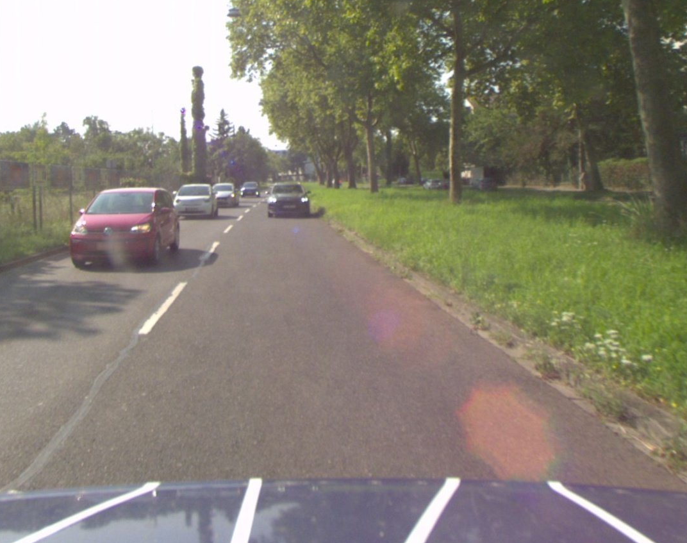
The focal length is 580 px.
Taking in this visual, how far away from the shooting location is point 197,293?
8595 mm

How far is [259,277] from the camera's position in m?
9.98

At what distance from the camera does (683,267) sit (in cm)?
812

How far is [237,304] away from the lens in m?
7.85

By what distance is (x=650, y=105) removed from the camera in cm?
956

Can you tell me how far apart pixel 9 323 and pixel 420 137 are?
251 feet

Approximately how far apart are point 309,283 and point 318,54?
95.1 feet

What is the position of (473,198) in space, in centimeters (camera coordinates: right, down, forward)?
(523, -316, 2562)

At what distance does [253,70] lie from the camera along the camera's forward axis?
33.4 m

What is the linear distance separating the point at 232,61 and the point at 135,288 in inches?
999

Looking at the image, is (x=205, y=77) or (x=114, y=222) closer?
(x=114, y=222)

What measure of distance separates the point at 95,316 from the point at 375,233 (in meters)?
8.01

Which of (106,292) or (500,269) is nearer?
(500,269)

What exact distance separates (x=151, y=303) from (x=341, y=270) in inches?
152

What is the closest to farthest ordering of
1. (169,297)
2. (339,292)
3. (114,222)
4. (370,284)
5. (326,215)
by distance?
(169,297) → (339,292) → (370,284) → (114,222) → (326,215)

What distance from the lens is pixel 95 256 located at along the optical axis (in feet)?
32.9

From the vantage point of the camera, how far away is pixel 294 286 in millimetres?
9219

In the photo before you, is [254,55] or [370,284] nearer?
[370,284]

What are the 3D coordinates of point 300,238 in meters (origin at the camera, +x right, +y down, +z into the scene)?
(-1.37, -0.93, 16.48)

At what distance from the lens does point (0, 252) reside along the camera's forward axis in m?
11.1

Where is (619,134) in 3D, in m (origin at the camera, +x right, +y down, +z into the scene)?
(21.37, -11.08, 49.37)

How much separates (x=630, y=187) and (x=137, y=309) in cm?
4543

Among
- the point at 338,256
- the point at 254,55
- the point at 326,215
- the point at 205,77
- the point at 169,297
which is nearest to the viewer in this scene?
the point at 169,297
